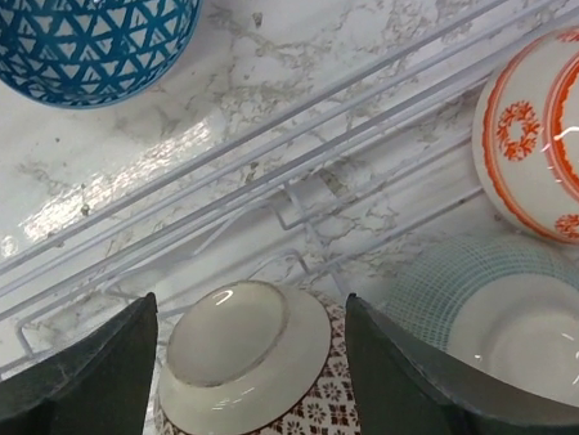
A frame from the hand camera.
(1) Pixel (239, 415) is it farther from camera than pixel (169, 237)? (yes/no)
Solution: no
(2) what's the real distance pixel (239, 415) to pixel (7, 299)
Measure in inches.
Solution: 7.7
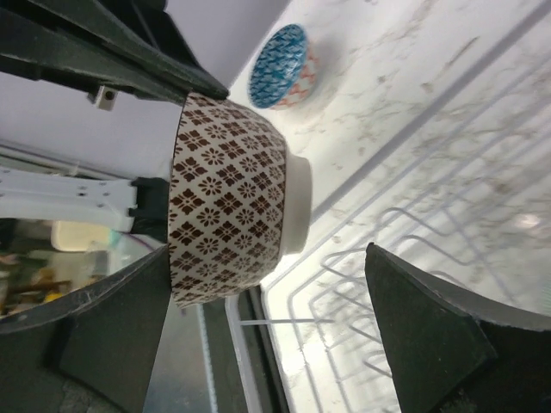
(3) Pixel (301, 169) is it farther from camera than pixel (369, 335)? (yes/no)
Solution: no
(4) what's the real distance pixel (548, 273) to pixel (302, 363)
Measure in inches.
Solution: 10.1
